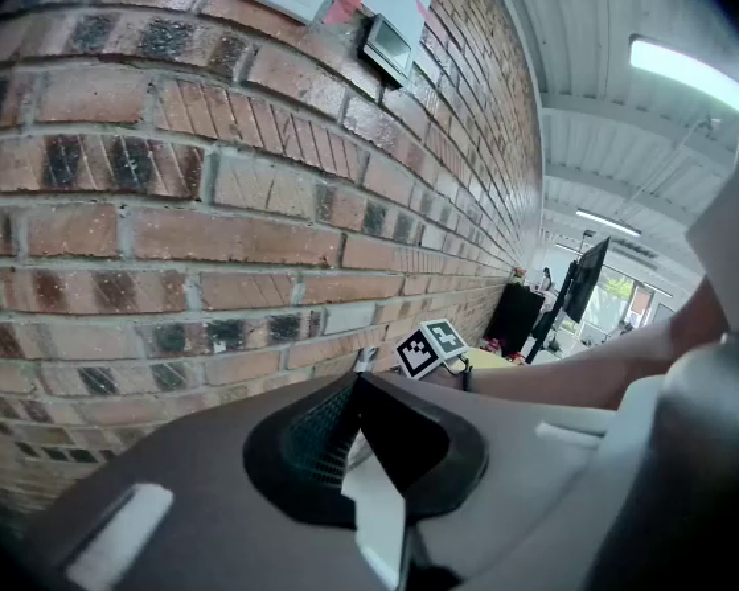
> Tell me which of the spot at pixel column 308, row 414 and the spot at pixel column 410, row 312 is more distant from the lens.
The spot at pixel column 410, row 312.
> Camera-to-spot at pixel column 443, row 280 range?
59.5 cm.
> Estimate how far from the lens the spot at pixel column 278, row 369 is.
29.3 cm.
